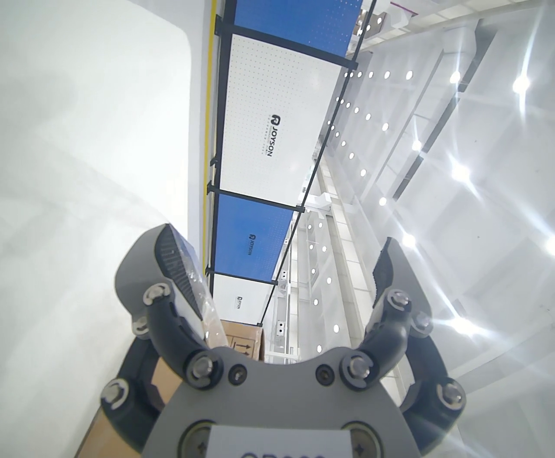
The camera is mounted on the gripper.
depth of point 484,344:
18.6 ft
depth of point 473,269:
21.2 ft
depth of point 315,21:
4.9 ft
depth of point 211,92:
5.9 ft
